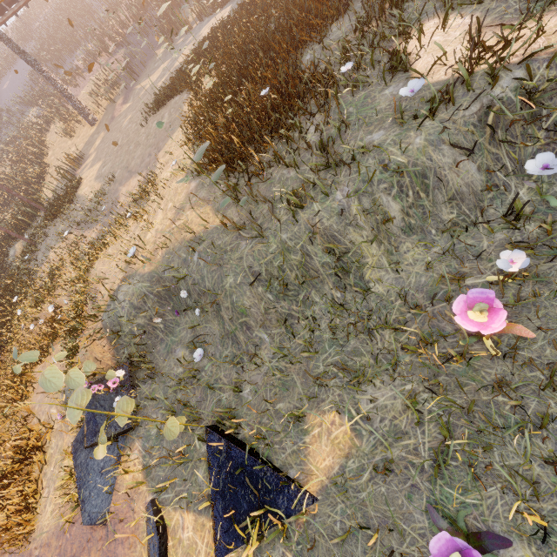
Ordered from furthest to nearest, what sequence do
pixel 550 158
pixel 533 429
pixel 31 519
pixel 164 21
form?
pixel 164 21 → pixel 31 519 → pixel 550 158 → pixel 533 429

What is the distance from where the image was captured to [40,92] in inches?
1298

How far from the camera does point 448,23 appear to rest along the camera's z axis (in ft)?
12.4

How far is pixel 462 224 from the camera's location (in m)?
3.41

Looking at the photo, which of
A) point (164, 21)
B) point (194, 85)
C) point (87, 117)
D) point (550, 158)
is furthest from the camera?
point (87, 117)

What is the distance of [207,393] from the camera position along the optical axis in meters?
4.35

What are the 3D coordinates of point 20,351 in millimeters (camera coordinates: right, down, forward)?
(-8766, 2469, 9461)

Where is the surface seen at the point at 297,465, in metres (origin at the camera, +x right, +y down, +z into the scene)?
(0.22, 2.16, 3.22)

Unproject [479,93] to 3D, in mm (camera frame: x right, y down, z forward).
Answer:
(1982, -1820, 2740)

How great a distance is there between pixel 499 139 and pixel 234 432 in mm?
4828

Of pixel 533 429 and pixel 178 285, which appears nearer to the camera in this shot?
pixel 533 429

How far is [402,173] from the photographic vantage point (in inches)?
120

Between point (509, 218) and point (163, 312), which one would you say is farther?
point (163, 312)

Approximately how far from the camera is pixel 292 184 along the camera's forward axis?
13.3 ft

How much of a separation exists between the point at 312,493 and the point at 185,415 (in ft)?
6.93

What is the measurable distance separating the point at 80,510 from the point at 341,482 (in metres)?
4.51

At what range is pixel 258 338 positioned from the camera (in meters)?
4.23

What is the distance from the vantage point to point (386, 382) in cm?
311

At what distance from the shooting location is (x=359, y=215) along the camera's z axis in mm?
3451

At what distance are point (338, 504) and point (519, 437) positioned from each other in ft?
5.85

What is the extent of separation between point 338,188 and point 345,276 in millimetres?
1140

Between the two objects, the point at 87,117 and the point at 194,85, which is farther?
the point at 87,117

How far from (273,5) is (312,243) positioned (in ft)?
33.7
